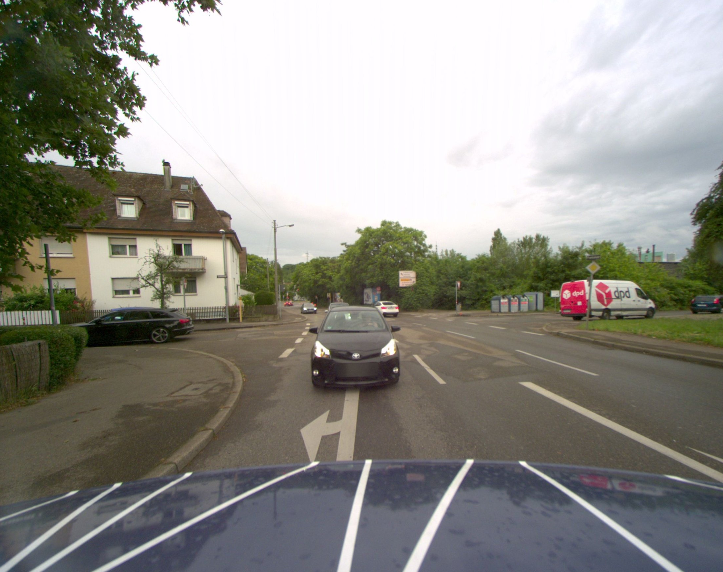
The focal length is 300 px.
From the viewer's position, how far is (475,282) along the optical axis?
3618cm

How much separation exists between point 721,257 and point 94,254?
3431 cm

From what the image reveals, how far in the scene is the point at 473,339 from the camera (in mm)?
12527

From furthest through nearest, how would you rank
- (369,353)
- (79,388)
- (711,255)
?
(711,255) → (79,388) → (369,353)

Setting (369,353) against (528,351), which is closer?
(369,353)

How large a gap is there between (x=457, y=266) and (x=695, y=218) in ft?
114

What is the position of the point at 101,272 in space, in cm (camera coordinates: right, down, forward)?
(-1819, -90, 2175)

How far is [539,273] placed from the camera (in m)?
33.4

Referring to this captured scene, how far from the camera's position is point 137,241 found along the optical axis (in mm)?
22445

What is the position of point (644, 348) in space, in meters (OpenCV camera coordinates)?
(8.68, 1.91, 8.82)

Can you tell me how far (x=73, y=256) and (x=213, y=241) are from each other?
8.75 metres

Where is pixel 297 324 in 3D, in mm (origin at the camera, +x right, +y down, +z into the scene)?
(-4548, 2845, 21495)

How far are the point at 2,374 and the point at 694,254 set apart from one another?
21.1m

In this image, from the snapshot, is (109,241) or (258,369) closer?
(258,369)

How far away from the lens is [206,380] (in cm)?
645

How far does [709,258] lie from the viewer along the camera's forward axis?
1141 cm

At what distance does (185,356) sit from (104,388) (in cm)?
363

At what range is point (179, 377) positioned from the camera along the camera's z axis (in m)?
6.59

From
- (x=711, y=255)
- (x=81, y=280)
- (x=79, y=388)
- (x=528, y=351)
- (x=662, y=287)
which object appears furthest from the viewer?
(x=662, y=287)

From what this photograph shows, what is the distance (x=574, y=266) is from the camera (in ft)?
114

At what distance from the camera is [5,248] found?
19.9 feet

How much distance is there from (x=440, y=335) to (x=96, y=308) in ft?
77.4

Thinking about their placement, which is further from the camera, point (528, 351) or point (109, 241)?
point (109, 241)
